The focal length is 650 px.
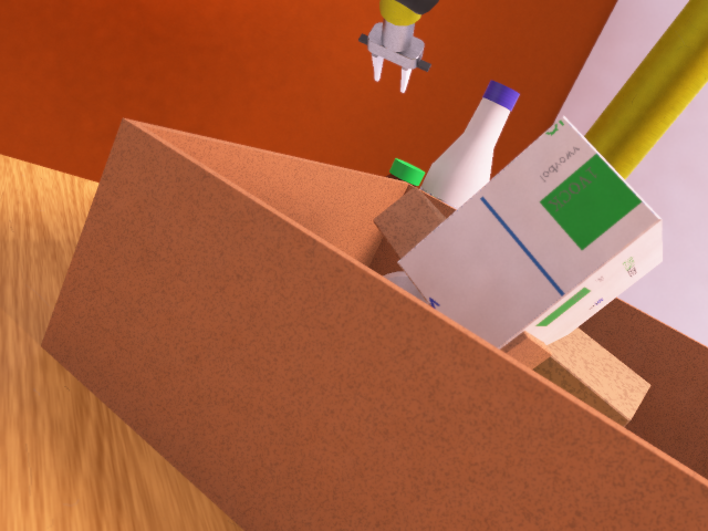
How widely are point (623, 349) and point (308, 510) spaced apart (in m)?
0.306

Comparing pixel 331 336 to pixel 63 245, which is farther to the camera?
pixel 63 245

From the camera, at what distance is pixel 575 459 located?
0.662ft

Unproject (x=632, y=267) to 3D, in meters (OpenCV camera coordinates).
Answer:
(0.139, 0.001, 0.320)

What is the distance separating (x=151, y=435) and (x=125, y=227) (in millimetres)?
93

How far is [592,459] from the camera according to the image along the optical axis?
199 mm

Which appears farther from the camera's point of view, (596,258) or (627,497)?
(596,258)

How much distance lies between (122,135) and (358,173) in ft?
0.683

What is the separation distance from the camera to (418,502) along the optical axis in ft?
0.750

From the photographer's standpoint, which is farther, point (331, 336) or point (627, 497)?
point (331, 336)

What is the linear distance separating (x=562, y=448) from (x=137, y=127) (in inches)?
8.59

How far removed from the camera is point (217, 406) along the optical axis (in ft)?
0.895

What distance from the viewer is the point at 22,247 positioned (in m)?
0.415

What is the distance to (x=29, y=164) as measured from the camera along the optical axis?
0.560m

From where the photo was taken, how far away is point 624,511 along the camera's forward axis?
0.195 m

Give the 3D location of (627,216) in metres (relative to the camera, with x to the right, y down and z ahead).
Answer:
(0.107, -0.019, 0.250)

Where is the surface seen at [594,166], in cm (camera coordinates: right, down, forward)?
(9.7, -4.0, 25.7)

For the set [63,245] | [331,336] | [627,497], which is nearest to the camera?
[627,497]

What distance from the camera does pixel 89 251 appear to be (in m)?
0.308

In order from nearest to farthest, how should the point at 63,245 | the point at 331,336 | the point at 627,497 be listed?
the point at 627,497 → the point at 331,336 → the point at 63,245

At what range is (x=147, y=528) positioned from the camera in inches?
9.75

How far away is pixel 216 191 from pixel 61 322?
111mm

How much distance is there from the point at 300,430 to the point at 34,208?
32.4cm
